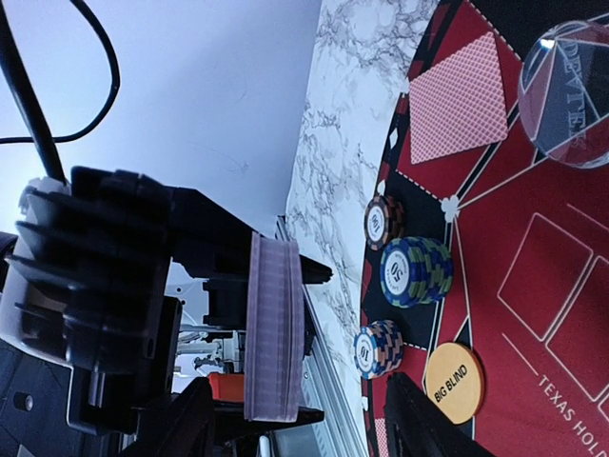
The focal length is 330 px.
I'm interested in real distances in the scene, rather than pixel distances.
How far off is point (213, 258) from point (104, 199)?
0.097 metres

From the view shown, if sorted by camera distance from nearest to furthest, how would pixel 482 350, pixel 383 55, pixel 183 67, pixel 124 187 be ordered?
pixel 124 187 < pixel 482 350 < pixel 383 55 < pixel 183 67

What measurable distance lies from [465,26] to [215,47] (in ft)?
1.465

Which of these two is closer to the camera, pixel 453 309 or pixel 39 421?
pixel 453 309

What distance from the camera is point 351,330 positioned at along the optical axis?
0.309m

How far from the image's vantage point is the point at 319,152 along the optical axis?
435 millimetres

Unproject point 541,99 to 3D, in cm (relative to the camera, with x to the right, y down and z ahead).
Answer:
(10.4, -5.3, 10.5)

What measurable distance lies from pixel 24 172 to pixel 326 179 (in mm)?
642

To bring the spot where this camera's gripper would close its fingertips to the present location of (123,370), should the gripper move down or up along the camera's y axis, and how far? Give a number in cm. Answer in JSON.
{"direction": "up", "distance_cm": 2.9}

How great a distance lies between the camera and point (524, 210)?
0.410ft

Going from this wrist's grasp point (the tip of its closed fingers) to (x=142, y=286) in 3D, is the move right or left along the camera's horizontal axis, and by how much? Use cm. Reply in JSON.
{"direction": "left", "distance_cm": 2.4}

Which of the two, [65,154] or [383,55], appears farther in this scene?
[65,154]

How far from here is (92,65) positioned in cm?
45.8

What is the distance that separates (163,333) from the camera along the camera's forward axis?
0.142m

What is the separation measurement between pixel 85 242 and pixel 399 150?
232 mm

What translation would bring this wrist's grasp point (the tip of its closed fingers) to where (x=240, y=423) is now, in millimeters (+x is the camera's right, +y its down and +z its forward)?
(-22, 22, 13)

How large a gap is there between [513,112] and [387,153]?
0.420ft

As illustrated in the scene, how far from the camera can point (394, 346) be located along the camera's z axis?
8.36 inches

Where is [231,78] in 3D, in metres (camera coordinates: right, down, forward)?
(-0.113, -0.255, 0.524)

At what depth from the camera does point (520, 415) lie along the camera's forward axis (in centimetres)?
10.9

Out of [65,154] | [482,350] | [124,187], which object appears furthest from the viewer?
[65,154]

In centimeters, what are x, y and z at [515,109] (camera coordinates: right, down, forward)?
(10.6, -5.6, 12.9)

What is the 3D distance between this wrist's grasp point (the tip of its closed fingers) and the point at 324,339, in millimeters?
301

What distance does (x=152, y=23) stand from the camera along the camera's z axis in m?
0.442

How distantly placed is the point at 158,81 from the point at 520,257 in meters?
0.576

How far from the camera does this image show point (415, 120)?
0.704 ft

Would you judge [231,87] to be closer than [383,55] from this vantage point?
No
